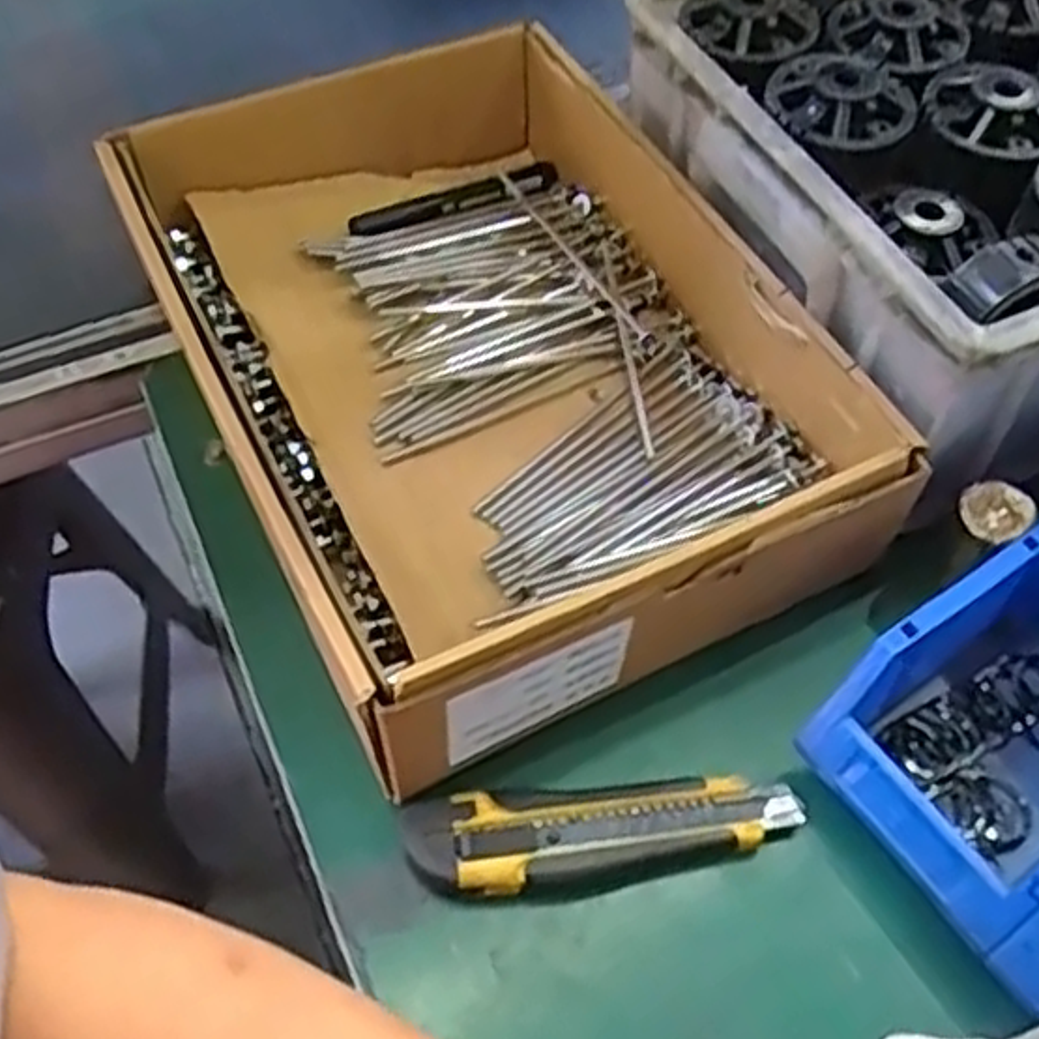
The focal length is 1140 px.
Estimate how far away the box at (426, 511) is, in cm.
58.6
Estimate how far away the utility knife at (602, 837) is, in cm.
46.7
